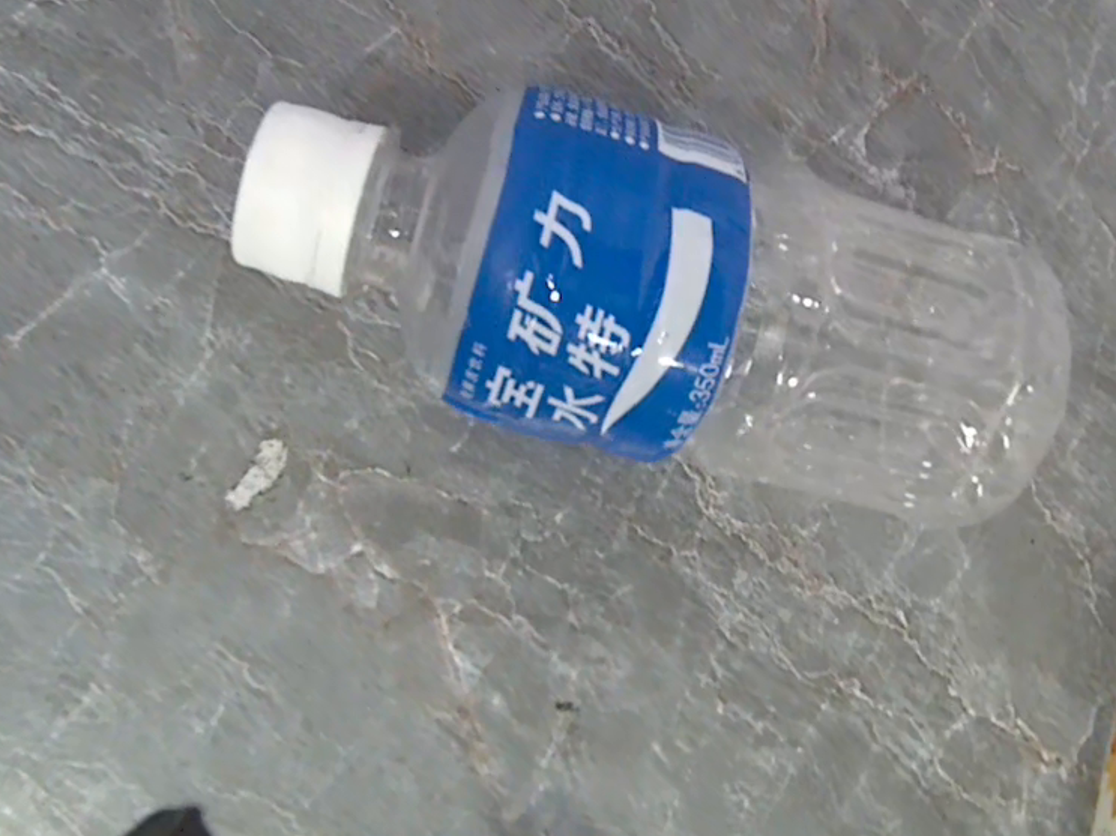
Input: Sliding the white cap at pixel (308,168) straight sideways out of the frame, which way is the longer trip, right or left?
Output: right
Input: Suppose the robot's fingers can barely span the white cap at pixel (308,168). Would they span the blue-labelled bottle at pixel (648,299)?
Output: no
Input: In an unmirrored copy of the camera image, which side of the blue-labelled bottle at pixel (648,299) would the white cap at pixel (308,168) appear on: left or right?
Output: left
